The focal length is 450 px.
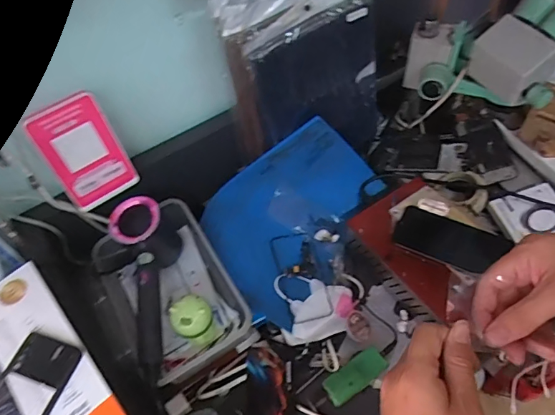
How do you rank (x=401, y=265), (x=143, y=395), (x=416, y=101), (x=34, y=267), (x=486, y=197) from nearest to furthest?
(x=34, y=267) → (x=143, y=395) → (x=401, y=265) → (x=486, y=197) → (x=416, y=101)

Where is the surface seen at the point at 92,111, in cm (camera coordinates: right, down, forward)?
(-25.0, -13.0, 60.4)

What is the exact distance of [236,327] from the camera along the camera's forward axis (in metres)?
0.647

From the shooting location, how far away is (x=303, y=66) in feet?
2.214

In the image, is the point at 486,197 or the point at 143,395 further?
the point at 486,197

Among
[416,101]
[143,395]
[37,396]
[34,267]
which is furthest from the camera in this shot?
[416,101]

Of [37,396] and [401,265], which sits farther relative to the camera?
[401,265]

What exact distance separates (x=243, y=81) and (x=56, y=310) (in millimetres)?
383

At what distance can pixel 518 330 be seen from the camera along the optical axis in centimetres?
35.9

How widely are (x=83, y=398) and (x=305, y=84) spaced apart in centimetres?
52.4

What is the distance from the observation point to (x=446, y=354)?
13.92 inches

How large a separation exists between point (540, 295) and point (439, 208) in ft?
1.050

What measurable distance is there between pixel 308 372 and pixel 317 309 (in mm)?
96

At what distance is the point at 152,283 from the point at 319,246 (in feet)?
0.948

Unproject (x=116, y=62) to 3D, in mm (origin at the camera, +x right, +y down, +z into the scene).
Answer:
(-242, -217, 671)

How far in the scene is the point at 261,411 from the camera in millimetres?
627

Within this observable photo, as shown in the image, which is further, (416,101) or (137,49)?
(416,101)

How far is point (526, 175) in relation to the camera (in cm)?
80.7

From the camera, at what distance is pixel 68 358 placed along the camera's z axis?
0.477m

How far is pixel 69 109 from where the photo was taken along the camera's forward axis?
591 mm

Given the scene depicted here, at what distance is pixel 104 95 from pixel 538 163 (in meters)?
0.754

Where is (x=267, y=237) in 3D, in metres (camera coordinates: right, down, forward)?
(-0.017, 0.051, 0.749)

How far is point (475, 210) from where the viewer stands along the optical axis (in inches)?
30.27
